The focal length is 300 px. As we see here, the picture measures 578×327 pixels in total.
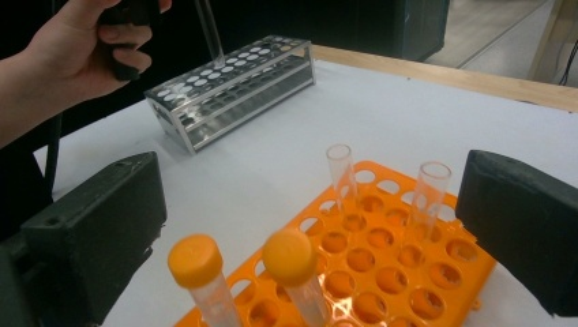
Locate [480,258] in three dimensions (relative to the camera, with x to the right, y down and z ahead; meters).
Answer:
(0.118, 0.058, 0.181)

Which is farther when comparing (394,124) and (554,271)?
(394,124)

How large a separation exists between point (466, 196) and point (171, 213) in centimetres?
31.1

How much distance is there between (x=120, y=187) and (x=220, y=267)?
0.067m

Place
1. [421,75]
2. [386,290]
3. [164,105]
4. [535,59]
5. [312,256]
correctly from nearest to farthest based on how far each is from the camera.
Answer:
[312,256] → [386,290] → [164,105] → [421,75] → [535,59]

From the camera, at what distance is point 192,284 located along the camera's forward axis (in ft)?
0.391

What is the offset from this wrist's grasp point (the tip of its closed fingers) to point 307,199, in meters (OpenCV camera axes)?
(0.011, 0.031, 0.197)

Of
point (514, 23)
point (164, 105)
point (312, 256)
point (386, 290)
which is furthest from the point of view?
point (514, 23)

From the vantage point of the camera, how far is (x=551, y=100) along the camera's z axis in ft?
1.293

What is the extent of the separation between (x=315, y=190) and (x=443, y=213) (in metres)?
0.132

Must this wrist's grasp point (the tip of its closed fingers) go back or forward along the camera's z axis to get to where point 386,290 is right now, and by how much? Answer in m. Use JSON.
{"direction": "forward", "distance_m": 0.069}

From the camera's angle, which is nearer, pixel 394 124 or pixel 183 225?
pixel 183 225

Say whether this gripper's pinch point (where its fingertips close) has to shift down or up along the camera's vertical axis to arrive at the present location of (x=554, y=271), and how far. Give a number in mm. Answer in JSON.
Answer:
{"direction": "down", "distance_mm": 17}

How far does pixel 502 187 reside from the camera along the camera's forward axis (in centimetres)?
7.2

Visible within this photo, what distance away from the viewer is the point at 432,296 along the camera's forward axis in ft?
0.560

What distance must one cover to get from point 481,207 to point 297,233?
0.064 meters

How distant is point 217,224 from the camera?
307 millimetres

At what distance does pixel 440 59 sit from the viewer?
78.66 inches

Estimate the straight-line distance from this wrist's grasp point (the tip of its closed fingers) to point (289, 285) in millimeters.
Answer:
41

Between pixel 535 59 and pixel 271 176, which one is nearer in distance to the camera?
pixel 271 176

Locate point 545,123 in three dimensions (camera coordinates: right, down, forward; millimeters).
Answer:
(290, -45, 332)

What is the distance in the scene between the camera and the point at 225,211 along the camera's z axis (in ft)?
1.045

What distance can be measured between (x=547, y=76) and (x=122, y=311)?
174.5 cm

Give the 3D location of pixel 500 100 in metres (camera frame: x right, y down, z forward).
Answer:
(0.275, -0.082, 0.381)

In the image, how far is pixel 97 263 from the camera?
0.062m

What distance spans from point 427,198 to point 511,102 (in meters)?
0.314

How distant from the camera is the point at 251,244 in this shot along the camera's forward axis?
279 mm
